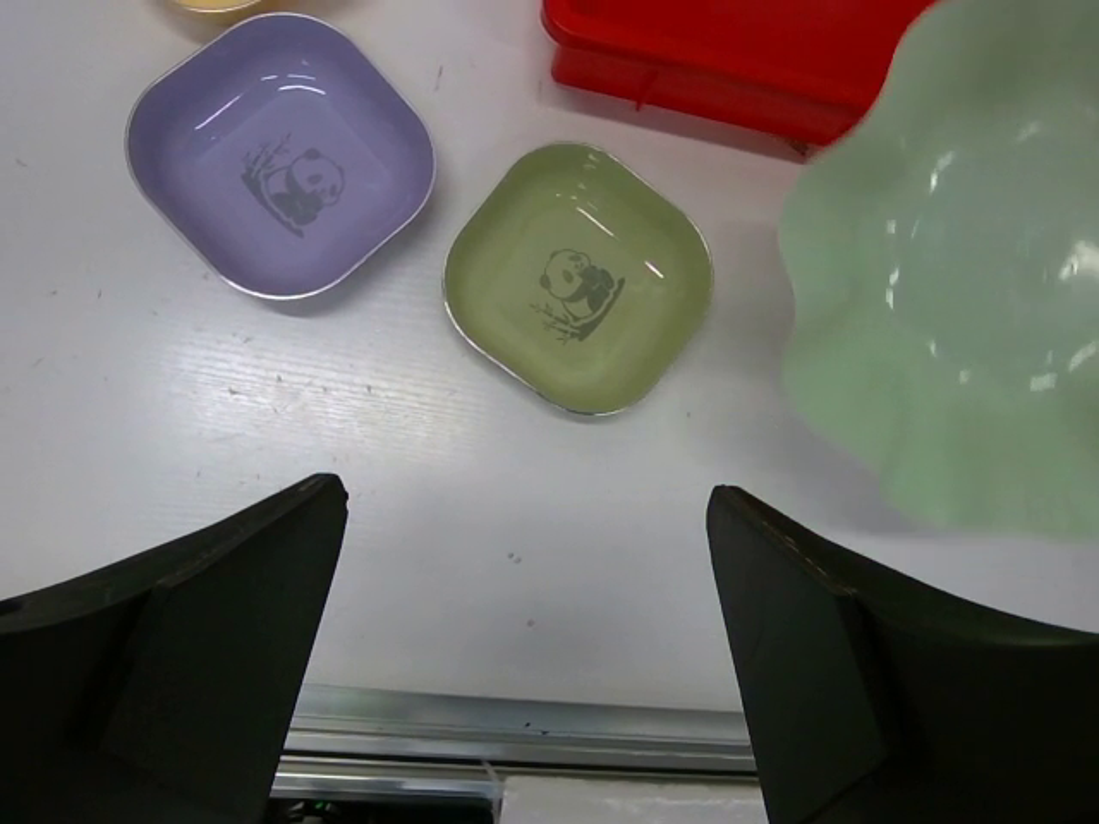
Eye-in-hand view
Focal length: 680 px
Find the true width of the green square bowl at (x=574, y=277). 14.5 centimetres
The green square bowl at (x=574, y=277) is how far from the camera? 42.2 centimetres
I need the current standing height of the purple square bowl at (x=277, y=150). 2.7 centimetres
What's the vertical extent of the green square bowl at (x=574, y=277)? 2.0 centimetres
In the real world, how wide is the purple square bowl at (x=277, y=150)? 14.1 centimetres
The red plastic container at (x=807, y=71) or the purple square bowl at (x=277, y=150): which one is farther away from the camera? the red plastic container
